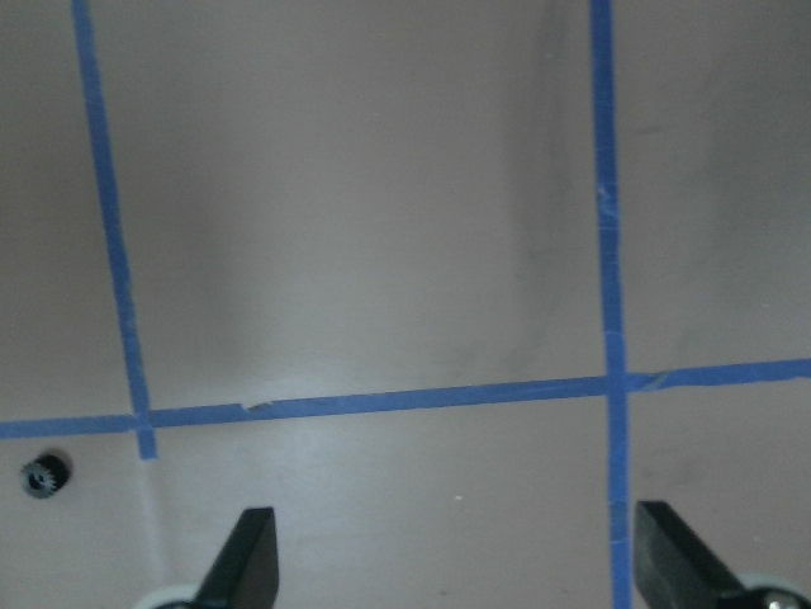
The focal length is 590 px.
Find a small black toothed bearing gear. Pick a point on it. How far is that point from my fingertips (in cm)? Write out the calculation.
Where the fingertips would meet: at (451, 517), depth ≈ 16.0 cm
Small black toothed bearing gear: at (46, 475), depth ≈ 31.8 cm
Ahead = object depth - fingertip depth = 31.8 - 16.0 = 15.8 cm
Right of the fingertips ≈ -20.8 cm
Down from the fingertips ≈ 3.5 cm
Straight-line distance = √(ahead² + right² + down²) = √(15.8² + (-20.8)² + 3.5²) = 26.4 cm
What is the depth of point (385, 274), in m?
0.29
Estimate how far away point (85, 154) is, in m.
0.29
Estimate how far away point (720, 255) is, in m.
0.28
